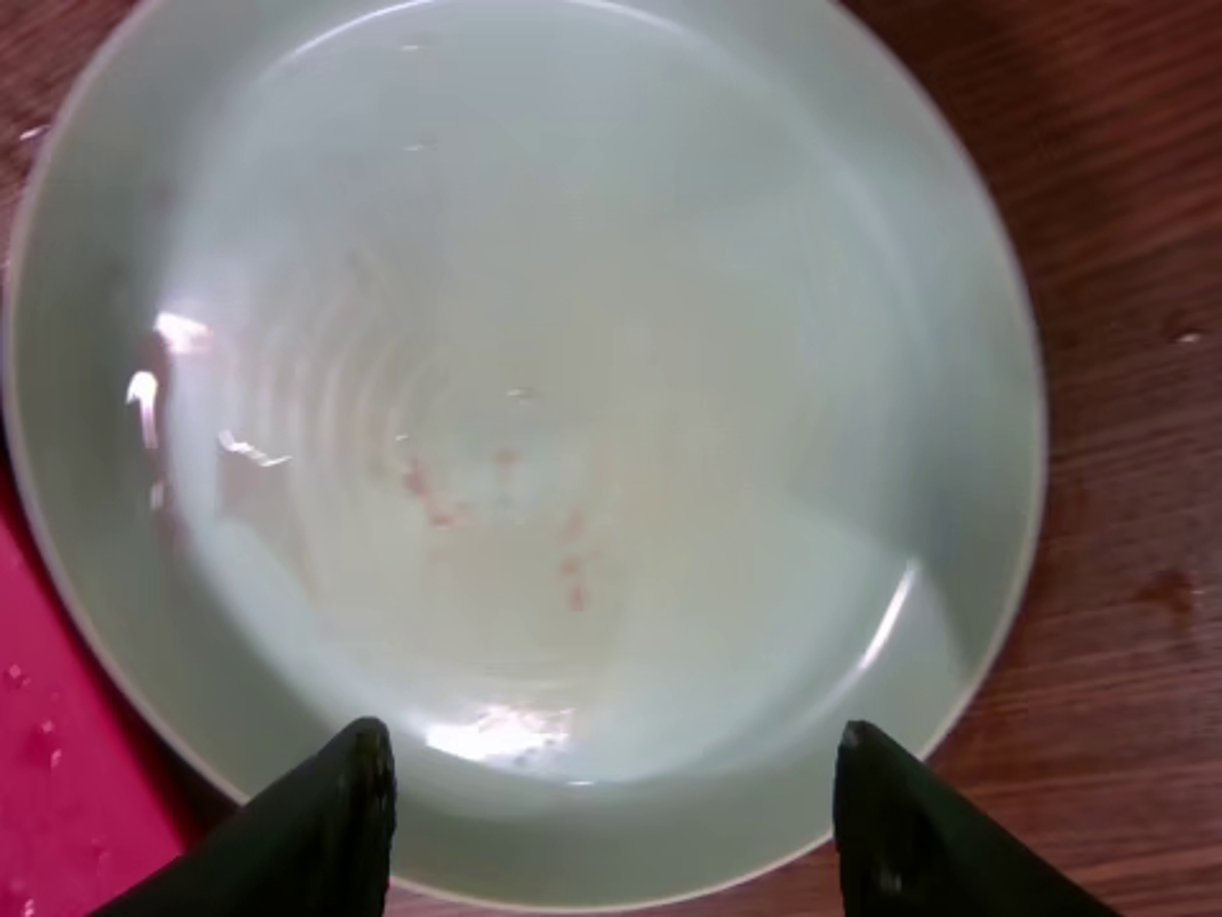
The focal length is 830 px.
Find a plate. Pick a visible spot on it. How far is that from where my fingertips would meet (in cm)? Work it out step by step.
Where the fingertips would meet: at (612, 758), depth ≈ 9.5 cm
Plate: at (528, 406), depth ≈ 16.3 cm
Ahead = object depth − fingertip depth = 16.3 − 9.5 = 6.8 cm
Right of the fingertips ≈ -1.7 cm
Down from the fingertips ≈ -4.5 cm
Distance = √(ahead² + right² + down²) = √(6.8² + (-1.7)² + (-4.5)²) = 8.3 cm
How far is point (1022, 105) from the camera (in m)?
0.14
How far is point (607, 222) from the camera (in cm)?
15.1
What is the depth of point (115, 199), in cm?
15.2
